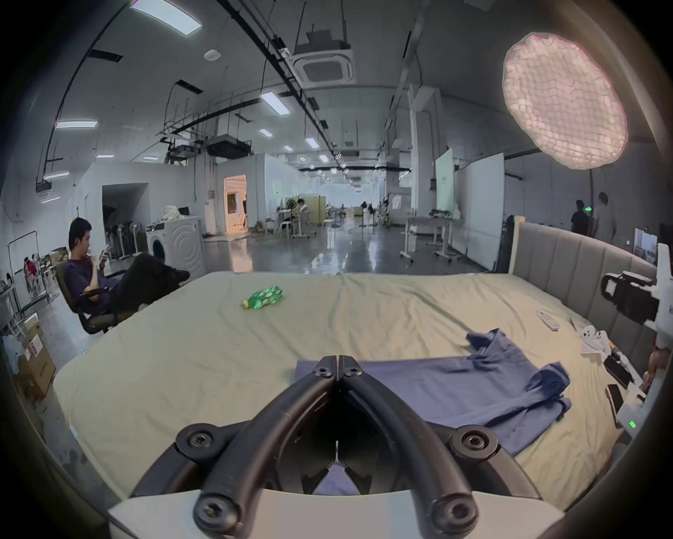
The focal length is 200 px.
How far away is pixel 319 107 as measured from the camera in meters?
5.683

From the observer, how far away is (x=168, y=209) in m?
1.977

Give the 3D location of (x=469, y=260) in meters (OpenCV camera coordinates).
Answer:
(2.458, -0.188, 3.173)

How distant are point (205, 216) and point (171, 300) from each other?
23.322ft

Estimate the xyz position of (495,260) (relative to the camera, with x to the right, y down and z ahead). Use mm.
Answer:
(2283, -142, 2291)

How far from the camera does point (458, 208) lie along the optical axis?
349.4 cm

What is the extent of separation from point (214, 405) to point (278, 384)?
147 millimetres

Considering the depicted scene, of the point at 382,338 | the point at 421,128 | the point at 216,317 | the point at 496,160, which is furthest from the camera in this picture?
the point at 421,128

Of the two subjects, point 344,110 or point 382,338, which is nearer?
point 382,338

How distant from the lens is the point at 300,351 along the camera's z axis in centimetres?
47.9

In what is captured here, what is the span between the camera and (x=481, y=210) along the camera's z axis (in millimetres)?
2626

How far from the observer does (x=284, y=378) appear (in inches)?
15.38

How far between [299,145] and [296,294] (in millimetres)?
7911

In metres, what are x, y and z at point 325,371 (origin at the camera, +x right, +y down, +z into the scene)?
(-0.005, 0.049, 0.089)

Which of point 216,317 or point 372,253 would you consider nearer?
point 216,317

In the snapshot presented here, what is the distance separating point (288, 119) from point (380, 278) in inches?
293.64

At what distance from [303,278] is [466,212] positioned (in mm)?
3587

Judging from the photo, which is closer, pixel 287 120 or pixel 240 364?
pixel 240 364

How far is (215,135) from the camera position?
529.6cm

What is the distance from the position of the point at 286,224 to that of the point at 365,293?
5380mm

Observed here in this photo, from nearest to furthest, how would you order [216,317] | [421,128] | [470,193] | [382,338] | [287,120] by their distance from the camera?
[382,338]
[216,317]
[470,193]
[421,128]
[287,120]

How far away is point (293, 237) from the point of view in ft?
18.375

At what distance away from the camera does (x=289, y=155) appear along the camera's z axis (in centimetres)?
697.2
